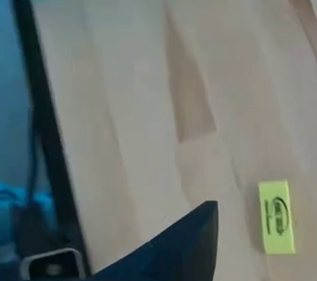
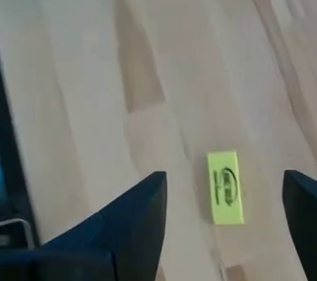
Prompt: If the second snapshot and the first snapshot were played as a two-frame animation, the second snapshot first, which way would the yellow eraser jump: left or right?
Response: right

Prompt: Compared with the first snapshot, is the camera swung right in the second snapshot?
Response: yes

